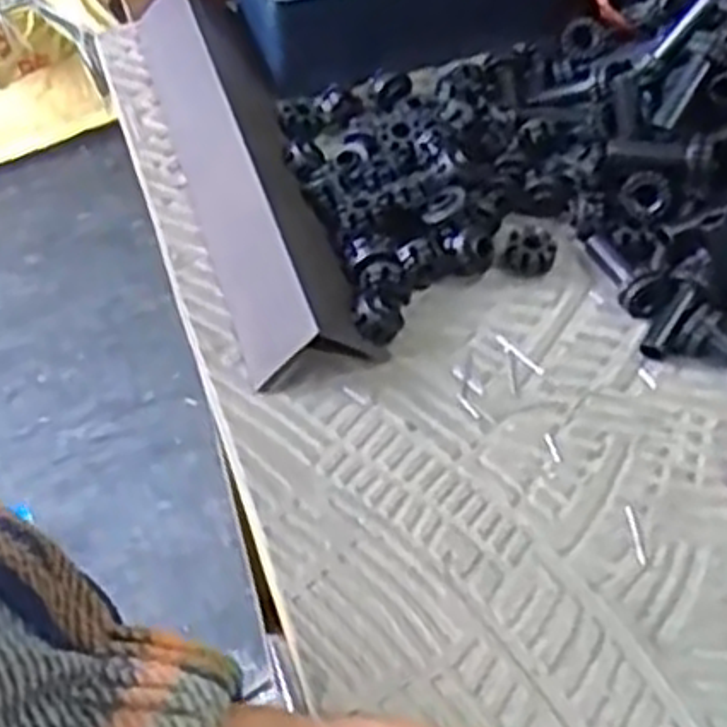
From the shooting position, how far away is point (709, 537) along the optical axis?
0.351 meters

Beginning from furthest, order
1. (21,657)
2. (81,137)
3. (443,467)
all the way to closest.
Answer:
(81,137), (443,467), (21,657)

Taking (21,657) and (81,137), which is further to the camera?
(81,137)

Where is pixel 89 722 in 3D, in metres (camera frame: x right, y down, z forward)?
(-0.067, 0.088, 0.264)

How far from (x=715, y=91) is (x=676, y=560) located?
17.8 centimetres

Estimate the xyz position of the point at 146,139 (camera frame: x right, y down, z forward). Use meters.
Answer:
(-0.100, -0.103, 0.484)

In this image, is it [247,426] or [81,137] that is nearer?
[247,426]

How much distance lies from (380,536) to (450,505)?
0.026 meters

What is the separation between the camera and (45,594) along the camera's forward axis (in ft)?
0.911

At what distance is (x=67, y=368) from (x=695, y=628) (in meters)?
1.280

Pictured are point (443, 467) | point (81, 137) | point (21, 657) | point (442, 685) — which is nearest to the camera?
point (21, 657)

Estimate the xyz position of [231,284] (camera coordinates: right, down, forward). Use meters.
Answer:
(-0.052, -0.031, 0.418)

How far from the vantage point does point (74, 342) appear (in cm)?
153.2

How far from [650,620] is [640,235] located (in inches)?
6.11

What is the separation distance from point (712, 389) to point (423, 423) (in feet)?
0.335

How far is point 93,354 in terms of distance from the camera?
151.1cm

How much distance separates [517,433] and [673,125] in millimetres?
135

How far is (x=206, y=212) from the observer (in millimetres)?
451

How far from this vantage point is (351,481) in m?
0.364

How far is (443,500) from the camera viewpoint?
359mm

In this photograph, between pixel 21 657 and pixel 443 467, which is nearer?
pixel 21 657

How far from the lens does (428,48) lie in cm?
50.2

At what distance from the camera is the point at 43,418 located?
1447mm
